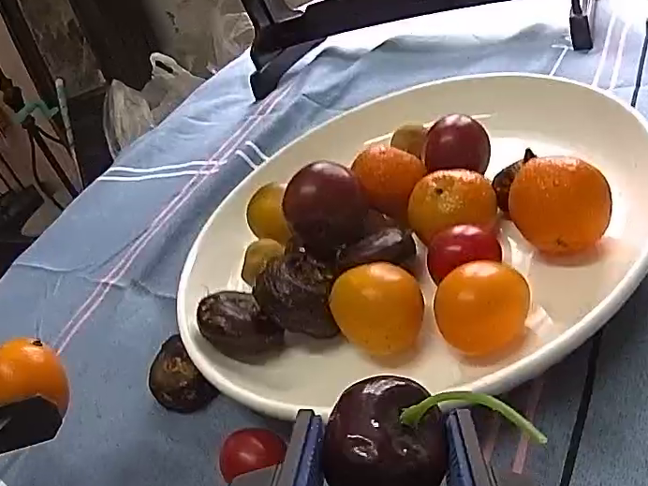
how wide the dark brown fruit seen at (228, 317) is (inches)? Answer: Approximately 1.5 inches.
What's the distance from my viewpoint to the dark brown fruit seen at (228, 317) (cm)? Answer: Approximately 25.6 centimeters.
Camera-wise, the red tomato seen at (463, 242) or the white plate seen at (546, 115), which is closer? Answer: The red tomato.
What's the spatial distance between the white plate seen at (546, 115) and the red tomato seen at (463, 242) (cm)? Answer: Approximately 12.7 centimeters.
